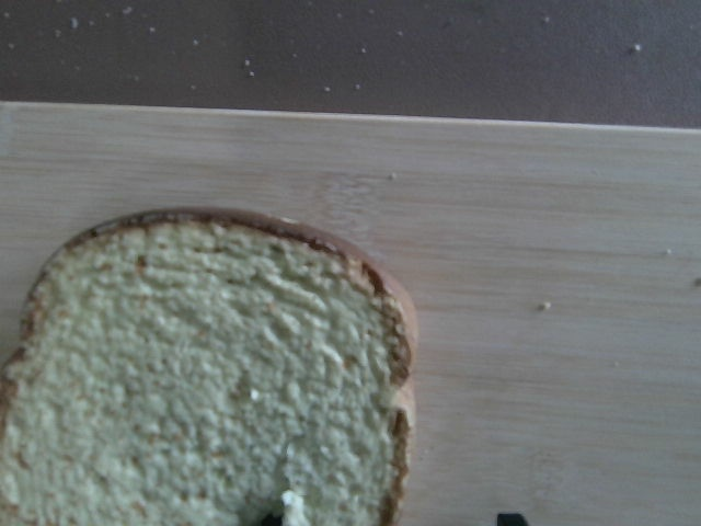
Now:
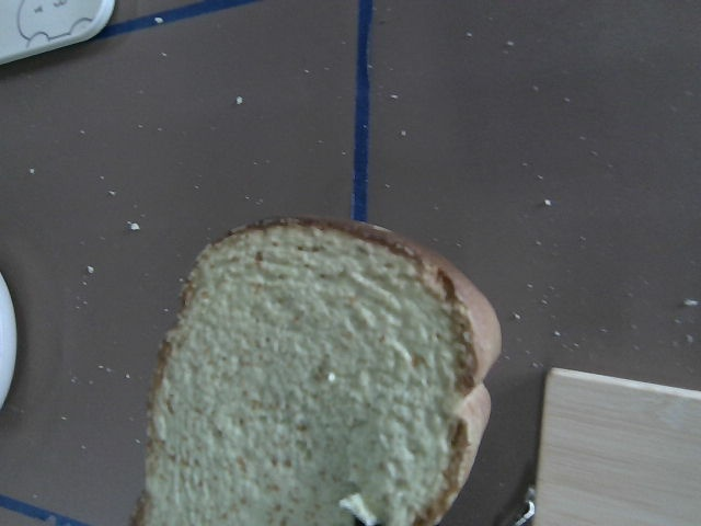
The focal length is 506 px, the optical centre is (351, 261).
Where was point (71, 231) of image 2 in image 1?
out of view
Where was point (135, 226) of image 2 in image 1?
out of view
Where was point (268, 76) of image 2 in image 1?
out of view
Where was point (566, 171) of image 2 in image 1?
out of view
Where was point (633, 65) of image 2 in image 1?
out of view
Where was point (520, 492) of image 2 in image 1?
out of view
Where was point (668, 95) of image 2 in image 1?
out of view
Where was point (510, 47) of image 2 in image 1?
out of view
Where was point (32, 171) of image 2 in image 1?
out of view
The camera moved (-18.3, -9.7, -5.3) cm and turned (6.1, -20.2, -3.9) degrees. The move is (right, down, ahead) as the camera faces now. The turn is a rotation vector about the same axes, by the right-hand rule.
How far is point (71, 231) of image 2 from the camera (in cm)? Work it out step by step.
Match in image 1: out of view, so can't triangulate
Depth by eye ≈ 42.1 cm
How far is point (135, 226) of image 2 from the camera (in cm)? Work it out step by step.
Match in image 1: out of view, so can't triangulate
Depth by eye ≈ 39.1 cm
